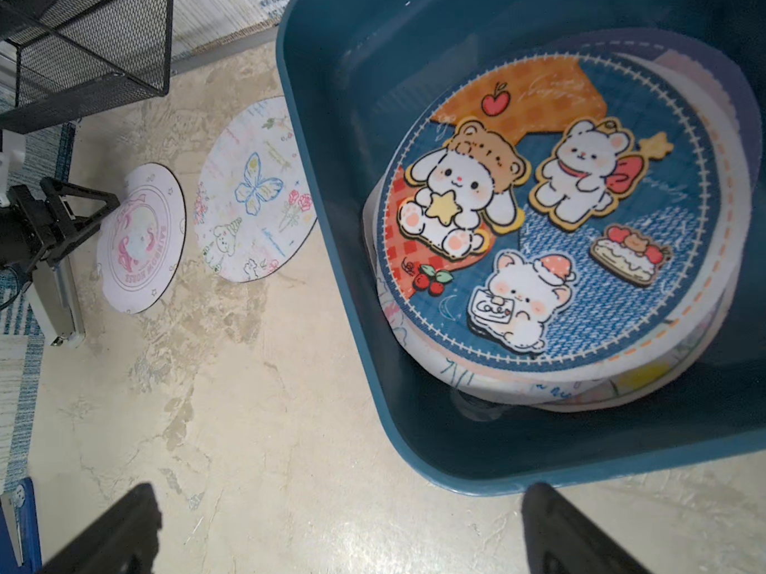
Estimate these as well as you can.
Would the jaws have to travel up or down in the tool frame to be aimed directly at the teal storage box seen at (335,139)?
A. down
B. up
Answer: B
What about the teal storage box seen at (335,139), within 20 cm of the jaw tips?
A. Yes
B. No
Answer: B
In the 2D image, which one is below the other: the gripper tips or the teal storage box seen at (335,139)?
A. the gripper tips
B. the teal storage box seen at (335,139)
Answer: A
